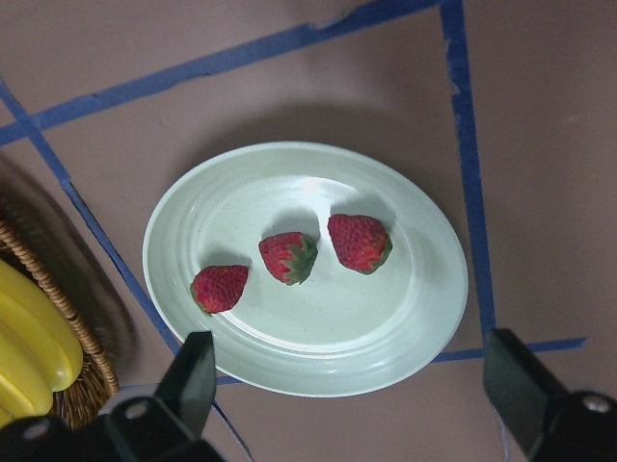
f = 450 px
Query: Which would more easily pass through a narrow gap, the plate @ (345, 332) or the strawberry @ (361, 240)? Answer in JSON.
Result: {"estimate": "the strawberry"}
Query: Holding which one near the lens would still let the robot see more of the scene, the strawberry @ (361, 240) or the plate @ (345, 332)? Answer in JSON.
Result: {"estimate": "the strawberry"}
